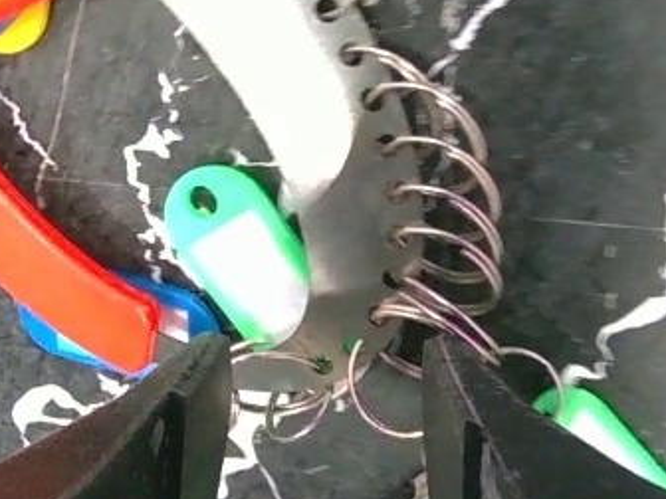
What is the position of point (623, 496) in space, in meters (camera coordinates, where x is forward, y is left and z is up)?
(0.072, -0.025, -0.021)

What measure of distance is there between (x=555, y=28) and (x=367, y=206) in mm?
43

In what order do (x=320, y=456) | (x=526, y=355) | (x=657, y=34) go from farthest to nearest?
(x=320, y=456) > (x=526, y=355) > (x=657, y=34)

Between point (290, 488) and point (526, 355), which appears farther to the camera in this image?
point (290, 488)

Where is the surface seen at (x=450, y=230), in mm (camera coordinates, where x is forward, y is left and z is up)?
(154, -21, 3)

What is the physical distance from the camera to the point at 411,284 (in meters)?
0.156

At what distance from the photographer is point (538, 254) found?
0.152 m

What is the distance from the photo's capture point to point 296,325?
0.537 ft

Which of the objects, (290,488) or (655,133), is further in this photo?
(290,488)

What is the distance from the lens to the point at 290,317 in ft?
0.536

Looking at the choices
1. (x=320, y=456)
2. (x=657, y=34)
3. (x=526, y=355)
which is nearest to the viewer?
(x=657, y=34)

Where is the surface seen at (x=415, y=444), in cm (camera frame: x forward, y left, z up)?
(17.5, -1.7, -4.0)

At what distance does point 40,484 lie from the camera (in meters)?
0.082

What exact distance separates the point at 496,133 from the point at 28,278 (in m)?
0.097

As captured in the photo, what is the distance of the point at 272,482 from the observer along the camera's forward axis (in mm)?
190

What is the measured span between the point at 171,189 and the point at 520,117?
70mm

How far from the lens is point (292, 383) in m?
0.171

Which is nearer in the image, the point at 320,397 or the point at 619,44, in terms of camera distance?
the point at 619,44

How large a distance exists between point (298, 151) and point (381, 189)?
0.016 meters

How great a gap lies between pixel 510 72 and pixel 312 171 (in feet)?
0.124

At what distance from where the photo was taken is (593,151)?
0.467ft

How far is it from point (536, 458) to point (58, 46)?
12.6 cm

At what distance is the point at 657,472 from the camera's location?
15.8 cm
